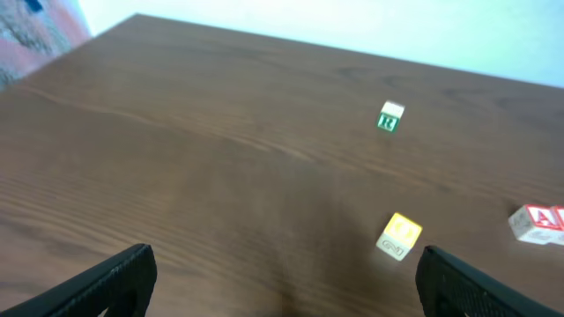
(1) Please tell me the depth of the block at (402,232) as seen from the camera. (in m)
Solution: Depth: 0.288 m.
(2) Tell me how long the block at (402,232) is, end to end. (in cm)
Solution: My estimate is 4.1 cm.
